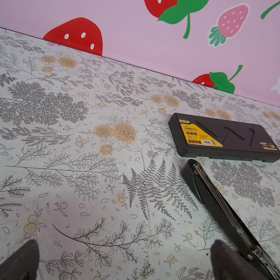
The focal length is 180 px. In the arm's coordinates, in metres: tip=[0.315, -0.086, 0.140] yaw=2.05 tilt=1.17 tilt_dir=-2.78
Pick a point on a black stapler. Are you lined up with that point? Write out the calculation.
Black stapler: pixel (224, 212)
Spot straight below the gripper: (93, 278)
Offset right in the picture ≈ 0.179 m
Offset up in the picture ≈ 0.073 m
Picture right, in the arm's axes = (cos(yaw), sin(yaw)) = (cos(2.05), sin(2.05)) = (-0.461, 0.887)
Picture up, in the arm's axes = (-sin(yaw), cos(yaw)) = (-0.887, -0.461)
Move = offset right * picture right + offset up * picture up = 0.179 * (-0.461, 0.887) + 0.073 * (-0.887, -0.461) = (-0.147, 0.125) m
Target = tip + move = (0.315, -0.086) + (-0.147, 0.125) = (0.168, 0.039) m
Distance to move = sqrt((-0.147)^2 + 0.125^2) = 0.193 m
Lined up (within 0.02 m)? 0.193 >= 0.02, so no
